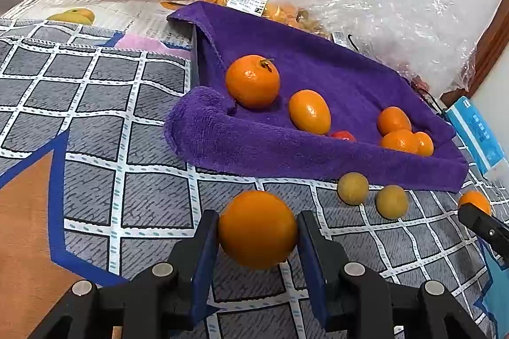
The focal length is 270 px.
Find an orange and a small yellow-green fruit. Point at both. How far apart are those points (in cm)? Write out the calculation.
Orange: at (255, 225), depth ~ 10.3 cm
Small yellow-green fruit: at (354, 183), depth ~ 18.5 cm
Offset in the image plane ~ 7.0 cm
Depth offset = 18.5 - 10.3 = 8.2 cm
Straight-line distance = sqrt(offset in the image plane**2 + depth offset**2) = sqrt(7.0**2 + 8.2**2) = 10.8 cm
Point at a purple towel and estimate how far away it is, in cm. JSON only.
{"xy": [213, 133], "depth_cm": 14.6}
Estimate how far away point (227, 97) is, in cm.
20.3
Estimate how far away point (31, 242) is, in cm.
8.7
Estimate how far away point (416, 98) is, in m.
0.353
